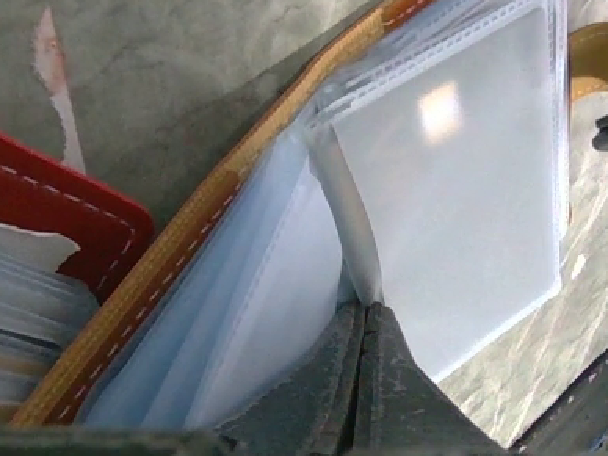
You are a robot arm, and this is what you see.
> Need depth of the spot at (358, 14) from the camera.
0.121 meters
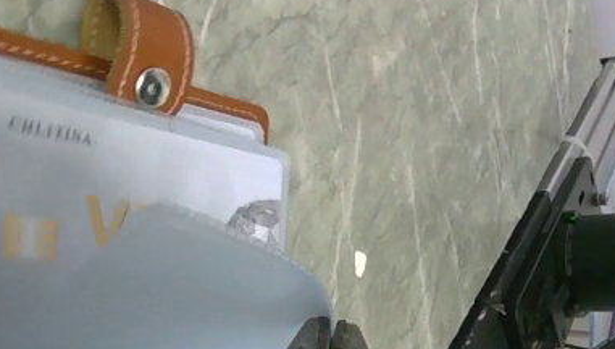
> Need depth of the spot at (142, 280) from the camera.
0.153 meters
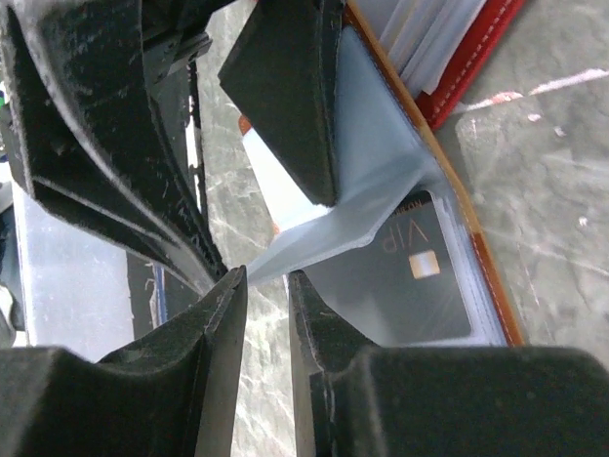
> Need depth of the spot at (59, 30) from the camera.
0.067 meters
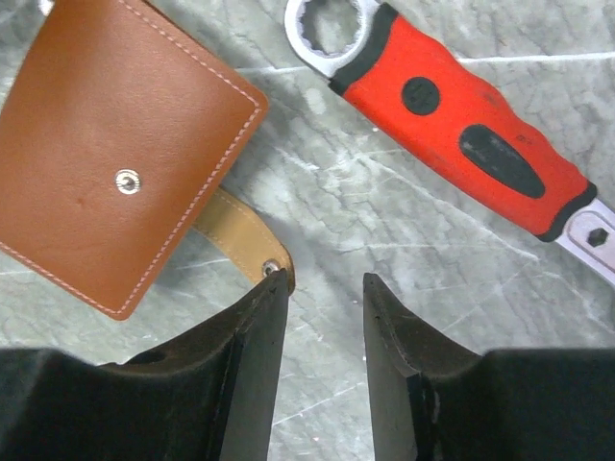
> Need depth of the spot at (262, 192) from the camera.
0.174 meters
